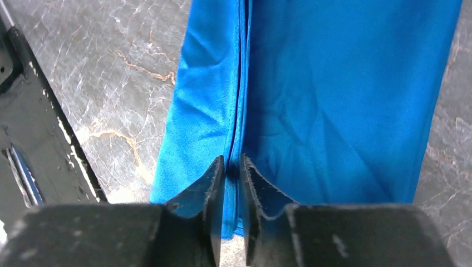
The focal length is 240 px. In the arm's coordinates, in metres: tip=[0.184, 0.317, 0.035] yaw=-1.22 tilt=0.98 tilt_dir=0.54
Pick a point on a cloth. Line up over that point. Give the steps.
Cloth: pixel (310, 75)
Where the gripper would land: (232, 161)
Gap right in the image ≈ 0.048 m
Gap up in the image ≈ 0.056 m
Image right, in the arm's axes = (cos(yaw), sin(yaw)) = (cos(-1.22), sin(-1.22)) = (0.344, -0.939)
Image up, in the arm's axes = (-sin(yaw), cos(yaw)) = (0.939, 0.344)
Move = gap right × image right + gap up × image up = 0.048 × (0.344, -0.939) + 0.056 × (0.939, 0.344) = (0.069, -0.026) m
Goal = tip + move = (0.184, 0.317) + (0.069, -0.026) = (0.253, 0.291) m
Distance to move = √(0.069² + (-0.026)²) = 0.074 m
Lined up already (within 0.02 m)? 0.074 ≥ 0.02, so no
